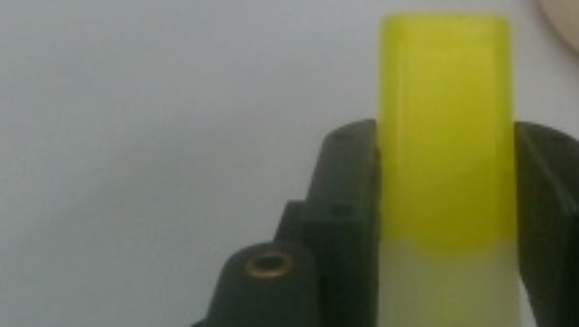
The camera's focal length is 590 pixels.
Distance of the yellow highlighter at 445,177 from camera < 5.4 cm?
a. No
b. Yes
a
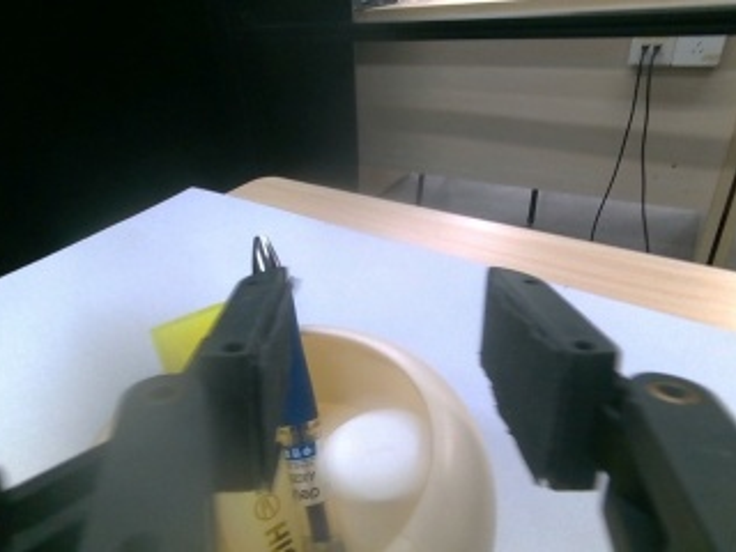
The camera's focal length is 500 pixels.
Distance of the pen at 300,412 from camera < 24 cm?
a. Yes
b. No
a
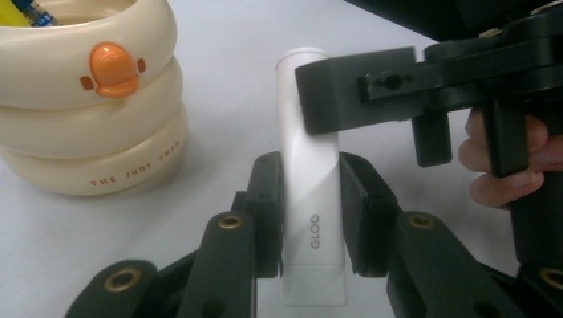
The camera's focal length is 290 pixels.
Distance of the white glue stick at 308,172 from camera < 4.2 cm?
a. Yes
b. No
b
